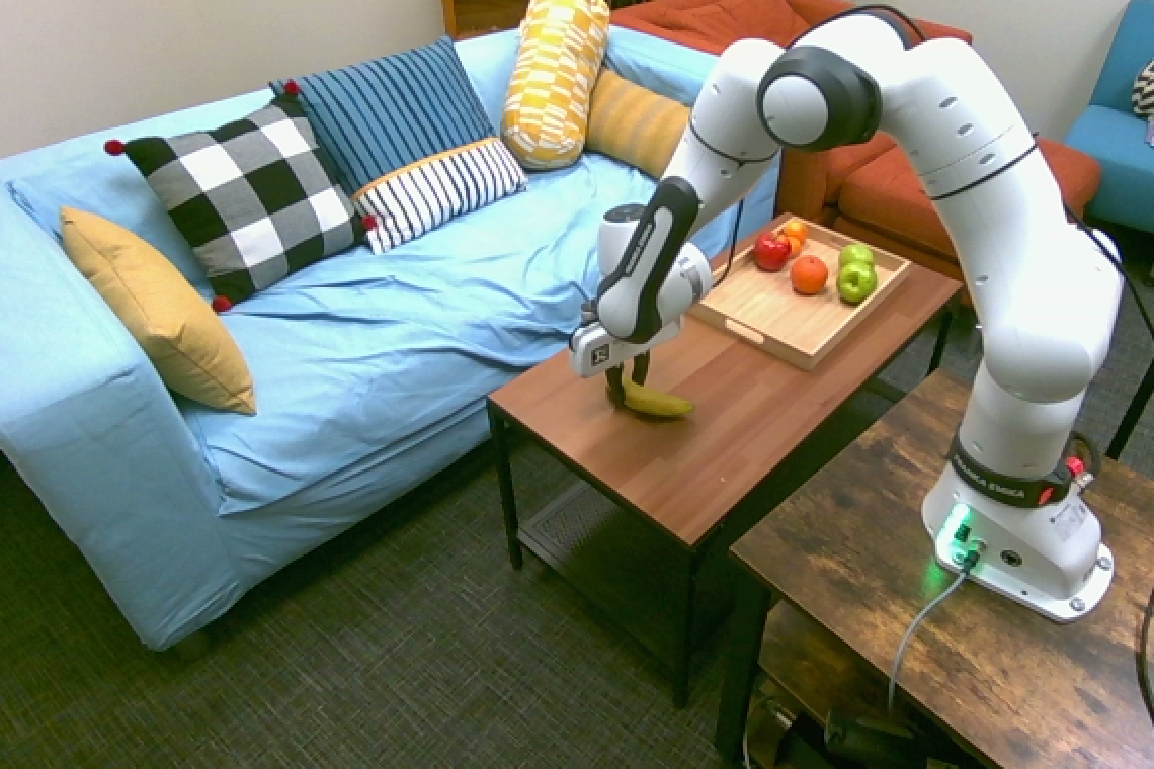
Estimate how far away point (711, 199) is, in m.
0.953
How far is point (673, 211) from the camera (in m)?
0.964
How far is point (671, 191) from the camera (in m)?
0.957
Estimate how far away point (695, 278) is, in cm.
110.1
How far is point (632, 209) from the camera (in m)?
1.145
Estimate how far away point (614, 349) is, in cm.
123.1
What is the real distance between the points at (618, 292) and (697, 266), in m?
0.128
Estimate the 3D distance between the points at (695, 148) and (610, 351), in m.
0.395
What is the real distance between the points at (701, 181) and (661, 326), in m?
0.208
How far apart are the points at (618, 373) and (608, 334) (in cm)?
9.2
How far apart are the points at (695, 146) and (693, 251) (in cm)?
20.2
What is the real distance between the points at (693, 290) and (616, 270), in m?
0.121
